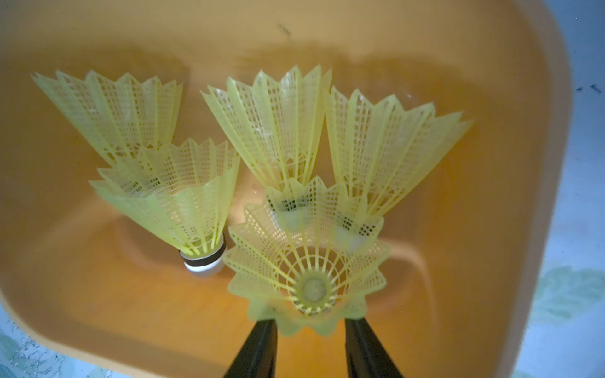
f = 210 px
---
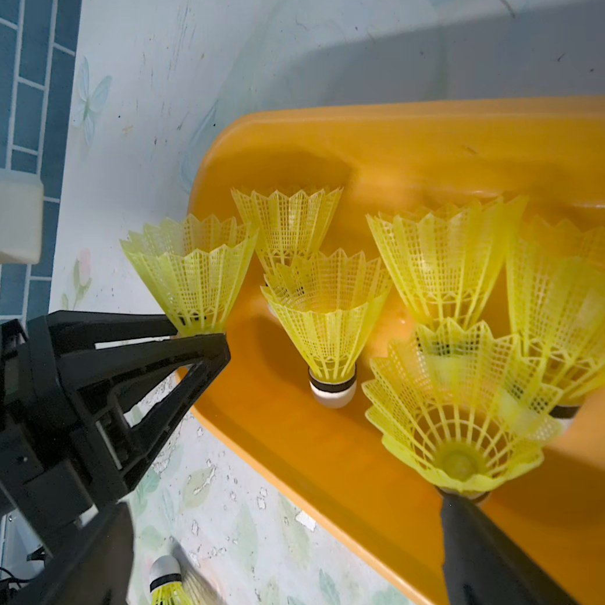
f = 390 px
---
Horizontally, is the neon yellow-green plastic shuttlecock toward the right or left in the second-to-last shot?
left
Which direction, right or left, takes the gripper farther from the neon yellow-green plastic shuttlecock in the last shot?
left
